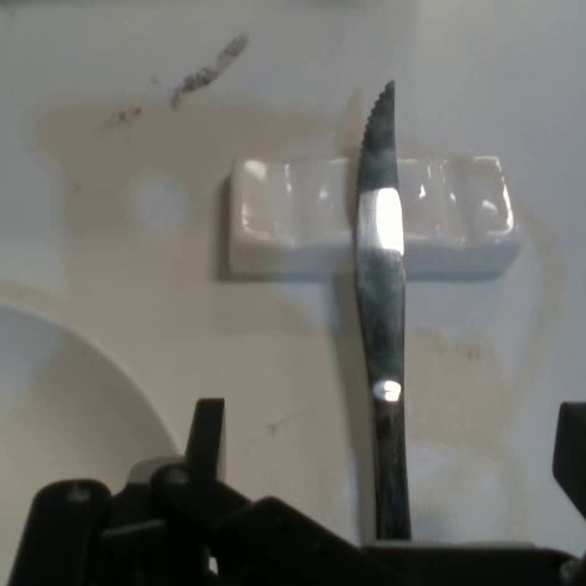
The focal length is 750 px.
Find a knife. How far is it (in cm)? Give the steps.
Pixel: (380, 220)
Opposite edges: (359, 311), (404, 310)
Apparent size = √((404 - 359)² + (311 - 310)²) = 45 px
True size ≈ 1.6 cm
Distance from the camera = focal length × true size / apparent size = 750 × 1.6 / 45 = 26.7 cm
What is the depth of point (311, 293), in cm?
27.5
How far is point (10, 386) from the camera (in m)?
0.243
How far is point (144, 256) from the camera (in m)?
0.278
